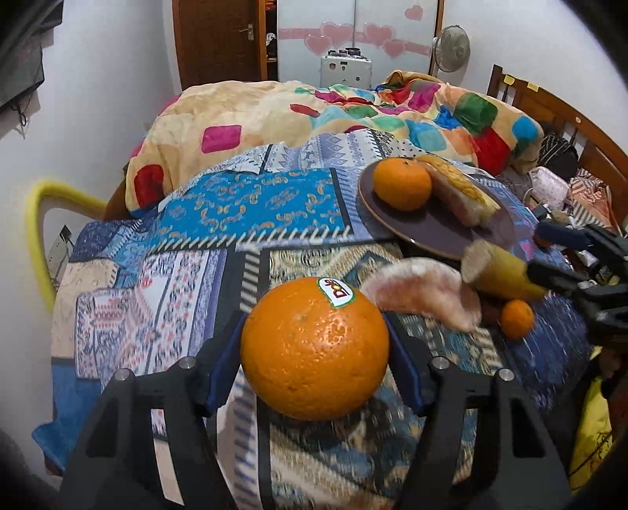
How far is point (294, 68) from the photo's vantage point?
59.54 inches

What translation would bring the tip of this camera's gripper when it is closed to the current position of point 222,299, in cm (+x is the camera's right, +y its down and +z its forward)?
(-7.2, 0.2, 4.7)

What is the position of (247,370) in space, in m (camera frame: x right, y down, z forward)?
(-0.027, 0.047, 0.085)

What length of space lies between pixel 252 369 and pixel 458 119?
0.875 m

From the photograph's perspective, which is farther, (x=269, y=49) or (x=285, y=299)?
(x=269, y=49)

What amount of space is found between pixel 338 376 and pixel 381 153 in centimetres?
41.8

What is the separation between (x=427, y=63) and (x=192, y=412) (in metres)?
2.475

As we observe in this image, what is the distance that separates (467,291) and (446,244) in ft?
0.201

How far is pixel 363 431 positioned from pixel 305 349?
0.280 ft

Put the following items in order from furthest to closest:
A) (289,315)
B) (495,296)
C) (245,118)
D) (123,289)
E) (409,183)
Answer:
(245,118), (123,289), (409,183), (495,296), (289,315)

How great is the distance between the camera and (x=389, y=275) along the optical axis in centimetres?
17.0

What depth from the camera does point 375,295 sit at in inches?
6.60

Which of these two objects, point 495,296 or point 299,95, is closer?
point 495,296

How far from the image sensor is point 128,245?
37.1 cm

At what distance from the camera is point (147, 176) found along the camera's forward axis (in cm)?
46.2

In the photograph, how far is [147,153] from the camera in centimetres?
46.0

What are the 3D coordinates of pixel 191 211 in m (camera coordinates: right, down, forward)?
(-0.143, -0.048, 0.252)

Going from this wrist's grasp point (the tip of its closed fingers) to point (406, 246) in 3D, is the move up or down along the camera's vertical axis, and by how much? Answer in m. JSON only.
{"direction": "up", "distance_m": 0.041}

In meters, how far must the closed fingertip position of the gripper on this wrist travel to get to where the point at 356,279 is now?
0.071

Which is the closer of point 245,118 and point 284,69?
point 245,118

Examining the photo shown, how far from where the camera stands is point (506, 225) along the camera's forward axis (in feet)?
0.701

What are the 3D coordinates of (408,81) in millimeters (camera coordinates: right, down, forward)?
(427, -789, 836)

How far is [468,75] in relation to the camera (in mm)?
1205

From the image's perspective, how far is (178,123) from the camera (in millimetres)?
488

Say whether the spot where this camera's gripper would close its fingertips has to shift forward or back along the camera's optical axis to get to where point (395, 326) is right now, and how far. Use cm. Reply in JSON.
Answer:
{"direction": "back", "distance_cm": 3.3}

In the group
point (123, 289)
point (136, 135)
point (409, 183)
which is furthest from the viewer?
point (136, 135)

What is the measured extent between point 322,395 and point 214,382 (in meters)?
0.037
